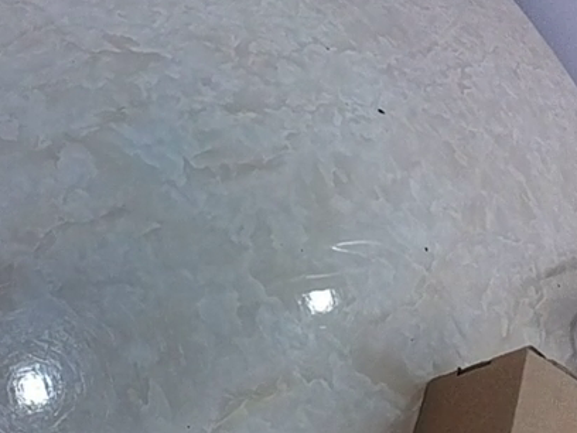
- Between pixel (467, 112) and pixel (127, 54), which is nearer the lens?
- pixel (127, 54)
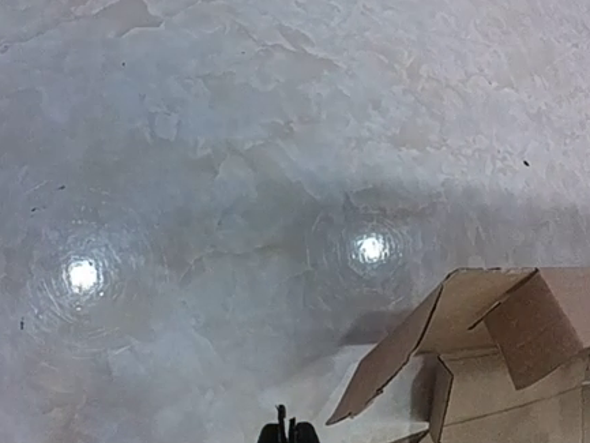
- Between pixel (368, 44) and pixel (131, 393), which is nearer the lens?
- pixel (131, 393)
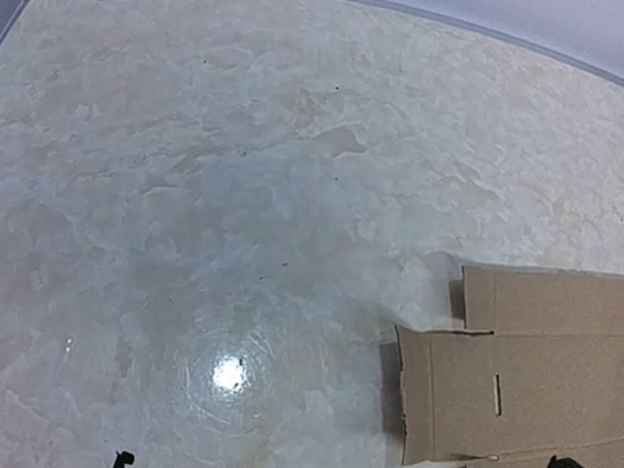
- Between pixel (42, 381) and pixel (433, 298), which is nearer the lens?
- pixel (42, 381)
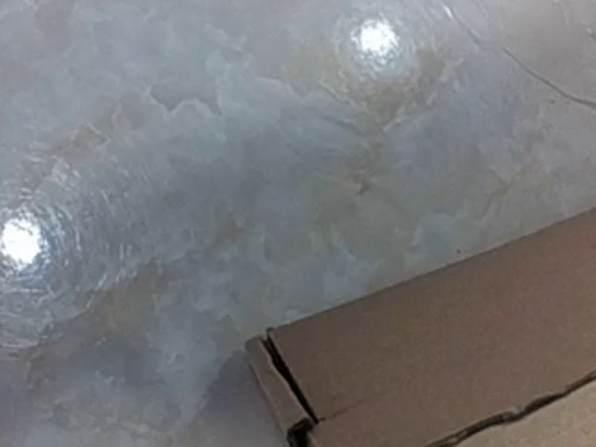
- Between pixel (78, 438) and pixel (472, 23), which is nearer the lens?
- pixel (78, 438)
